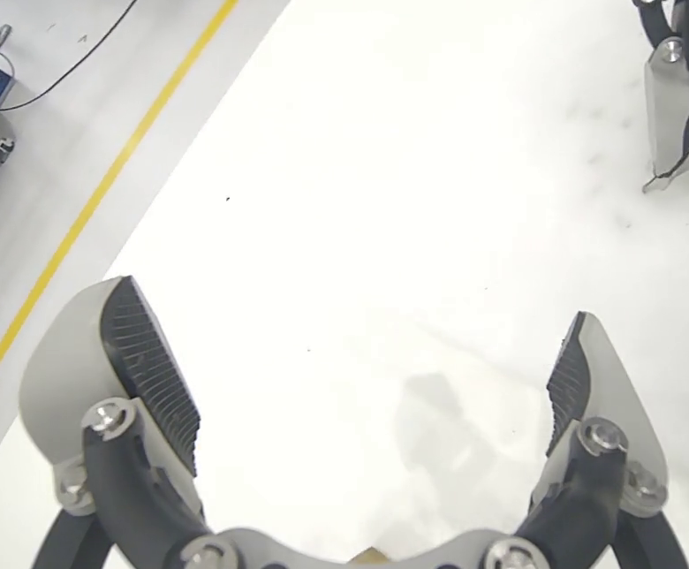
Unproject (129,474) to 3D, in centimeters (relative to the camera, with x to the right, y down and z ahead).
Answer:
(-3.7, 3.3, 7.2)

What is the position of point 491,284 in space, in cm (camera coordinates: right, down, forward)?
(8.8, 0.0, 24.9)

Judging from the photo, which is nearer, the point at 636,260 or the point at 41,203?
the point at 636,260

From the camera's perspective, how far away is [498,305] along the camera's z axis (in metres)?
0.244

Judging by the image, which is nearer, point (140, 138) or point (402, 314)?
point (402, 314)

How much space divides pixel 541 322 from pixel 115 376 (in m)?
0.213

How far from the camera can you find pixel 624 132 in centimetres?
23.7

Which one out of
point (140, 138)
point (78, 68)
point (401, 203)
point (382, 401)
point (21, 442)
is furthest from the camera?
point (78, 68)

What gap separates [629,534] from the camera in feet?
0.250

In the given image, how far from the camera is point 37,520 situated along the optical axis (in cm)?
36.6

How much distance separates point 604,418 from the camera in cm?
8.3

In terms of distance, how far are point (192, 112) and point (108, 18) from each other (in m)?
1.330

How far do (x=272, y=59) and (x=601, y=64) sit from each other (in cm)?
28.8

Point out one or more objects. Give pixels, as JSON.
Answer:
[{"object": "key", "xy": [657, 183]}]

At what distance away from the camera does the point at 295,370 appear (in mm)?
294

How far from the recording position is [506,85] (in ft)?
0.932

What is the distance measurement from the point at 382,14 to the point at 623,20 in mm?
191

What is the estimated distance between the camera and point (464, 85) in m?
0.300
